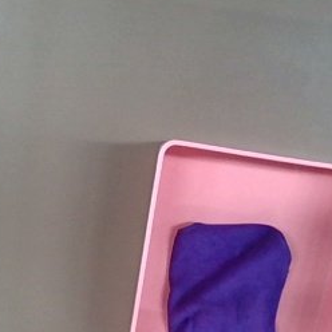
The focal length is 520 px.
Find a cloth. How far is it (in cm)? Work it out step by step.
Pixel: (228, 305)
Opposite edges: (167, 318), (276, 314)
Size in pixels = sqrt((276 - 167)**2 + (318 - 314)**2) = 109 px
True size ~ 12.4 cm
Distance = focal length * true size / size in pixels = 520 * 12.4 / 109 = 59.2 cm
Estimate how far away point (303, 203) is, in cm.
58.3
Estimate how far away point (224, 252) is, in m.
0.582
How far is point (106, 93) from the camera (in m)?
0.545
